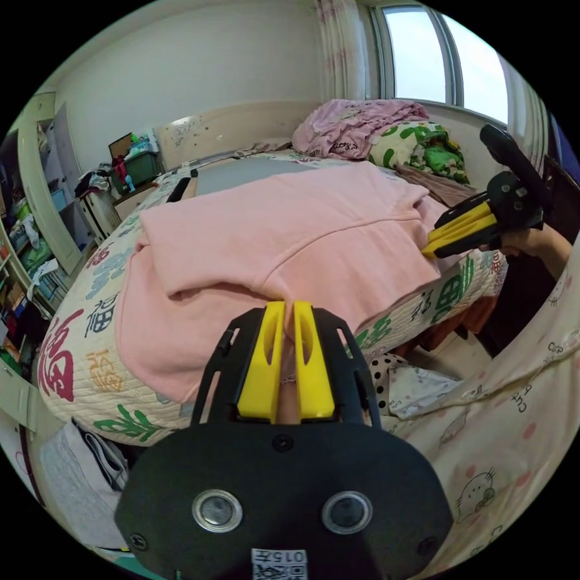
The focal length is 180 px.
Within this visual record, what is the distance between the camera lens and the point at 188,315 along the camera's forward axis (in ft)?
0.750

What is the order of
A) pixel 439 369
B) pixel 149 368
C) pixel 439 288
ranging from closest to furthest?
pixel 149 368 → pixel 439 288 → pixel 439 369

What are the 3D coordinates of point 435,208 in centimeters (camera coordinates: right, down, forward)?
(46.2, -26.5, 44.0)

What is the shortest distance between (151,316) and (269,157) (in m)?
1.804

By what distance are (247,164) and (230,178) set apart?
510mm

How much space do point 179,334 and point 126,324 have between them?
0.108 meters

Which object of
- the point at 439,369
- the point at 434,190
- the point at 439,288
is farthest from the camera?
the point at 439,369

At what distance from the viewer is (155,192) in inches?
50.63

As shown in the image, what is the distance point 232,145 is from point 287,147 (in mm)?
976

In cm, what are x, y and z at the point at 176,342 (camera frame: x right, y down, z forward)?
(-15.2, 6.9, 21.1)

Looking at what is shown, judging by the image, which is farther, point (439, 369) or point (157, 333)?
point (439, 369)

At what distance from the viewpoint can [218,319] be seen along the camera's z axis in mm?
226

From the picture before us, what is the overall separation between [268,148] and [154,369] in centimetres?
251.9

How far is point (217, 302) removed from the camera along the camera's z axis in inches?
9.12

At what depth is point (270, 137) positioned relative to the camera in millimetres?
2407

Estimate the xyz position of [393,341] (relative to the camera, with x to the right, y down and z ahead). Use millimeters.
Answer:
(279, 136, 437)

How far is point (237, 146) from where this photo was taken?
231.9 centimetres

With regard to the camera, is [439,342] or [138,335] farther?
[439,342]

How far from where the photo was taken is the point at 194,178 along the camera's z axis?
3.903ft

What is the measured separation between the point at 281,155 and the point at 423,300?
174.0 cm

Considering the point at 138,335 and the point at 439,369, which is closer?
the point at 138,335

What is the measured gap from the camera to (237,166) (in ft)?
4.004

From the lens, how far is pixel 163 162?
1.989 metres
